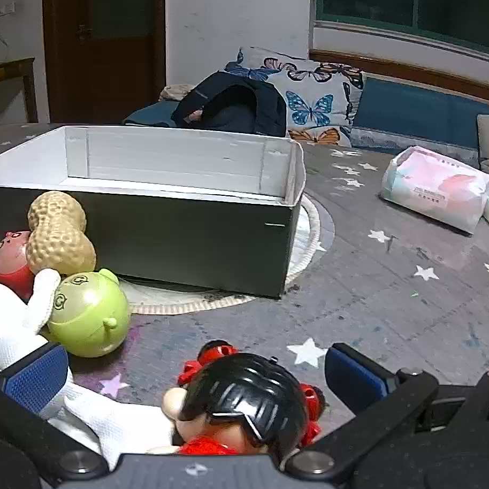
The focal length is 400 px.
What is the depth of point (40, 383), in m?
0.107
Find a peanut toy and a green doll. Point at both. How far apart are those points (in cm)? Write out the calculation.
Peanut toy: pixel (59, 227), depth ≈ 22.8 cm
Green doll: pixel (89, 315), depth ≈ 20.3 cm
Gap in the image plane ≈ 5.4 cm
Depth gap = 22.8 - 20.3 = 2.5 cm
Distance = √(gap in the image plane² + depth gap²) = √(5.4² + 2.5²) = 6.0 cm
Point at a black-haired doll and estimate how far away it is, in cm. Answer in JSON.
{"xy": [244, 405], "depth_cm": 14.0}
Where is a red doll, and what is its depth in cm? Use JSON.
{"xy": [11, 261], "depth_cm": 24.6}
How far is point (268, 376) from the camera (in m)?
0.151
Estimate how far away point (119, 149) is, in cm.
45.1
